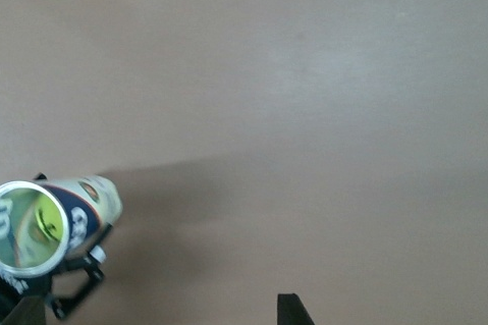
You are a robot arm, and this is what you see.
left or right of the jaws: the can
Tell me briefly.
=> Left, as far as I can tell.
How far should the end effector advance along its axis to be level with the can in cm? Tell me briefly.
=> Roughly 17.4 cm.
